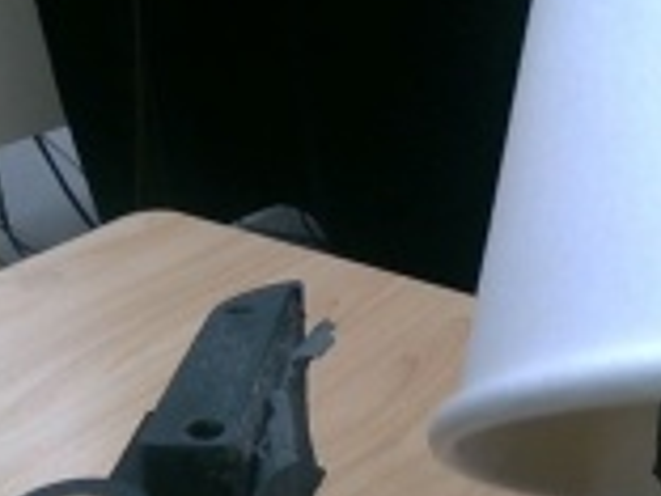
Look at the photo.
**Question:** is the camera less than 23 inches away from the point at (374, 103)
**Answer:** No.

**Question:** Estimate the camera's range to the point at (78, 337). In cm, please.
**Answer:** 43.8 centimeters.

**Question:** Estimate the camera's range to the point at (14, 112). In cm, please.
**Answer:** 159.1 centimeters.

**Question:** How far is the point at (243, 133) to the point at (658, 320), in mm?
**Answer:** 1390 millimeters.

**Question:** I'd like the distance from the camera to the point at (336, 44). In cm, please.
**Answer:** 130.5 centimeters.

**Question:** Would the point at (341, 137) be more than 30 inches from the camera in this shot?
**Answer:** Yes.

